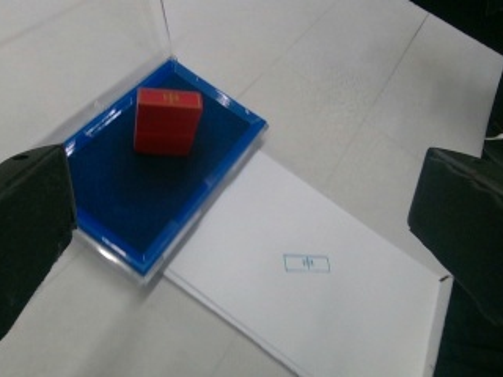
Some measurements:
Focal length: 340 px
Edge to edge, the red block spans 0.032 meters.
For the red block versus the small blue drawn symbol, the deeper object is the small blue drawn symbol.
